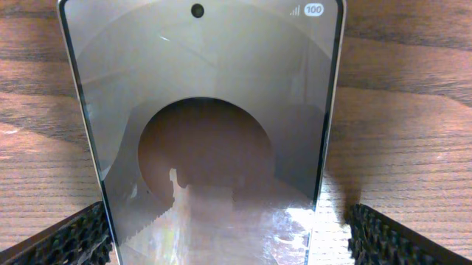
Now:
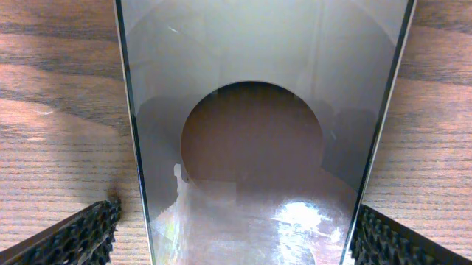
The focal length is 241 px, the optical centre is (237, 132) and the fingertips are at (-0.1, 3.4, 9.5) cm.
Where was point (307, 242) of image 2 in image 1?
[269, 249]
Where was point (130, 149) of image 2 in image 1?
[92, 163]
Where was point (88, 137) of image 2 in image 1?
[54, 153]
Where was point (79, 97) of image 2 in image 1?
[41, 116]
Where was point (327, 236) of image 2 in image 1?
[288, 243]
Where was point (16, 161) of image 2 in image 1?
out of view
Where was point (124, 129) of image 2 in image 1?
[87, 145]
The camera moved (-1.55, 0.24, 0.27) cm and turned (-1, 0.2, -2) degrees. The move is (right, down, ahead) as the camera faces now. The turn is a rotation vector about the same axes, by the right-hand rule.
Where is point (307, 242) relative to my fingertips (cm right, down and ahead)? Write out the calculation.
In image 1: (269, 249)
Lens distortion: small
Without the rotation = (269, 249) rotated by (1, -0.2, 2) degrees = (264, 245)
Shift in x = 264 − 307 = -43 px
Pixels from centre = 264 − 237 = 27 px
Depth = (focal length × move right − pixels from centre × move ahead) / shift = (241 × (-1.55) − 27 × 0.27) / (-43) = (-373.55 − 7.29) / (-43) = -380.84 / (-43) = 8.9 cm
Right of the camera = (x − centre x) × depth / focal length = (307 − 237) × 8.9 / 241 = 2.6 cm
Down from the camera = (y − centre y) × depth / focal length = (242 − 132) × 8.9 / 241 = 4.1 cm
From the fingertips = (right, down, depth) − fingertips = (2.6, 4.1, 8.9) − (-0.1, 3.4, 9.5) = (2.7, 0.7, -0.6) cm
Between the fingers? maybe
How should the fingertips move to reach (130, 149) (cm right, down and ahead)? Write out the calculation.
In image 1: (92, 163)
Lens distortion: small
Without the rotation = (92, 163) rotated by (1, -0.2, 2) degrees = (90, 154)
Shift in x = 90 − 130 = -40 px
Pixels from centre = 90 − 237 = -147 px
Depth = (focal length × move right − pixels from centre × move ahead) / shift = (241 × (-1.55) − (-147) × 0.27) / (-40) = (-373.55 − (-39.69)) / (-40) = -333.86 / (-40) = 8.3 cm
Right of the camera = (x − centre x) × depth / focal length = (130 − 237) × 8.3 / 241 = -3.7 cm
Down from the camera = (y − centre y) × depth / focal length = (149 − 132) × 8.3 / 241 = 0.6 cm
From the fingertips = (right, down, depth) − fingertips = (-3.7, 0.6, 8.3) − (-0.1, 3.4, 9.5) = (-3.6, -2.8, -1.2) cm
Between the fingers? no
